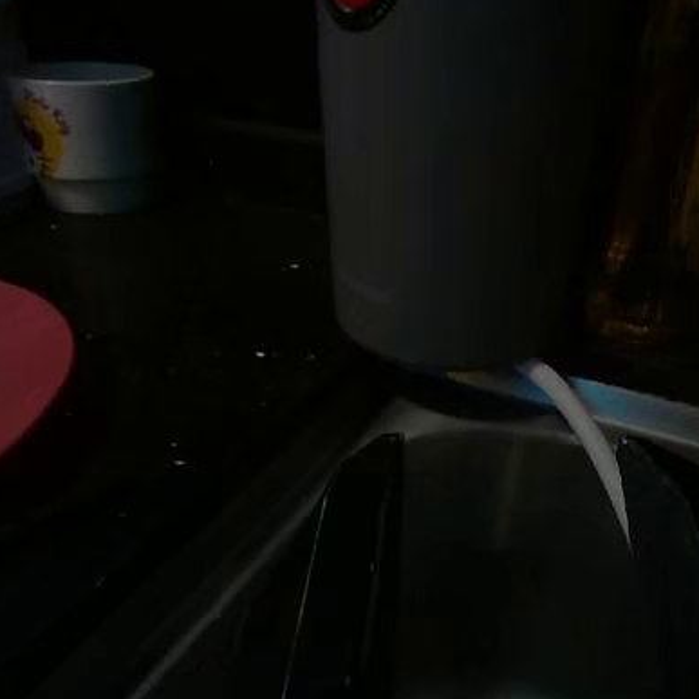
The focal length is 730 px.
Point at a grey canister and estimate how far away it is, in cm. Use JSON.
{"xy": [454, 125], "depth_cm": 27.4}
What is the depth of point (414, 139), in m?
0.279
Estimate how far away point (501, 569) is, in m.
0.354
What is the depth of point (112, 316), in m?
0.351
